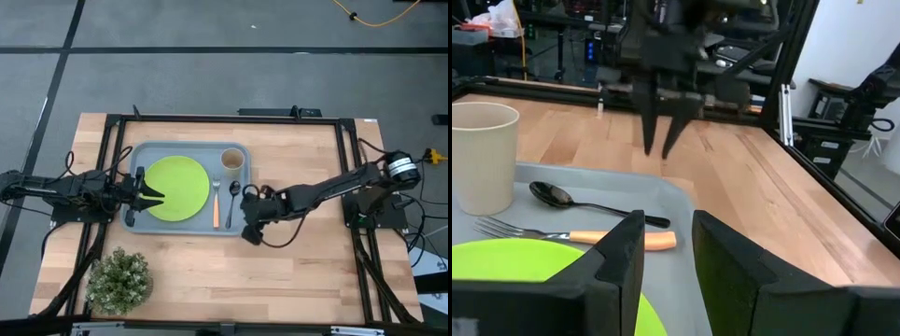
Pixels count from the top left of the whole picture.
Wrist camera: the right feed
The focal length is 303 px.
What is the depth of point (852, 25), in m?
2.606
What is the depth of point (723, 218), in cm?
38.8
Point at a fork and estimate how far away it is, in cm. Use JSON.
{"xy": [572, 234], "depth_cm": 31.8}
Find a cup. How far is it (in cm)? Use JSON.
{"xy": [476, 155], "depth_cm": 28.0}
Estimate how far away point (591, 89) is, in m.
0.779
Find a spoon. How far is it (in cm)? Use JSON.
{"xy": [555, 196], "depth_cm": 35.9}
